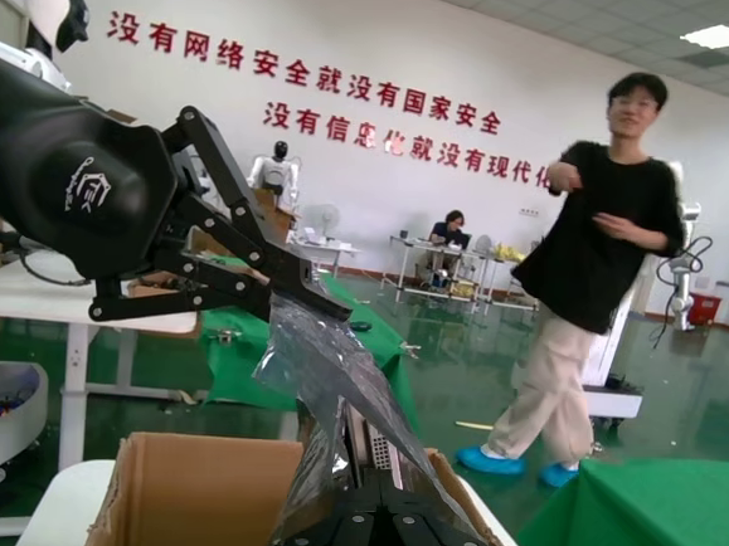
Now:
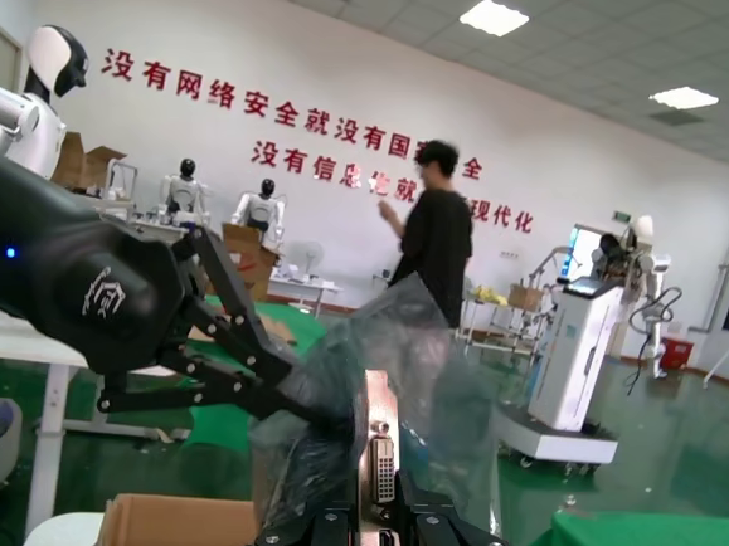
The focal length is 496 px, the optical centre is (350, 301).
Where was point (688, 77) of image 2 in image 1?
[721, 14]
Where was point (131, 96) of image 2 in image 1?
[139, 60]
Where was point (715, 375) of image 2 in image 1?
out of view
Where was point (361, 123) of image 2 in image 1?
[375, 80]
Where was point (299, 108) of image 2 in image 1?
[309, 67]
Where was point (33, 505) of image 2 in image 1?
[63, 462]
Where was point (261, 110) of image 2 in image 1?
[271, 69]
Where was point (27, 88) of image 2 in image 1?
[28, 44]
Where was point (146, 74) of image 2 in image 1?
[153, 37]
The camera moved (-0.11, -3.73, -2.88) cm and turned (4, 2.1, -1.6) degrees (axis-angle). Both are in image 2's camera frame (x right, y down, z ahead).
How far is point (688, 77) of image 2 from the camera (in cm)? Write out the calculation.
In image 1: (721, 14)
Lens distortion: small
Corrected for the turn = (721, 14) rotated by (-4, -2.1, 1.6) degrees = (688, 75)
Disparity in y = 75 - 77 = -2 px, too small to triangulate
Depth by eye ≈ 521.5 cm
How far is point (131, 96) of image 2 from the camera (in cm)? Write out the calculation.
In image 1: (139, 60)
Lens distortion: small
Corrected for the turn = (139, 60) rotated by (-4, -2.1, 1.6) degrees = (130, 92)
Disparity in y = 92 - 96 = -4 px, too small to triangulate
Depth by eye ≈ 582.5 cm
